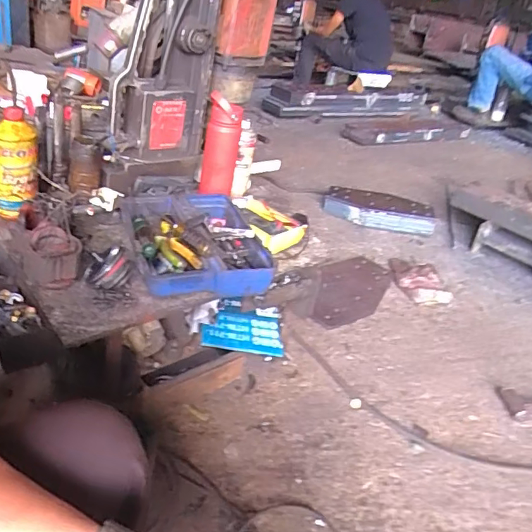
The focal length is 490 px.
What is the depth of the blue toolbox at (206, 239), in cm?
95.3
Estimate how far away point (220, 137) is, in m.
1.09
